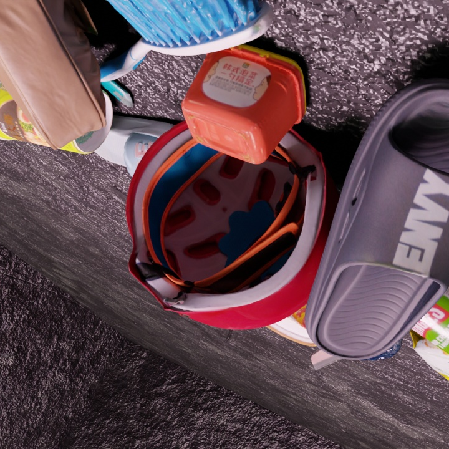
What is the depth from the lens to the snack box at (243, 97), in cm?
49.3
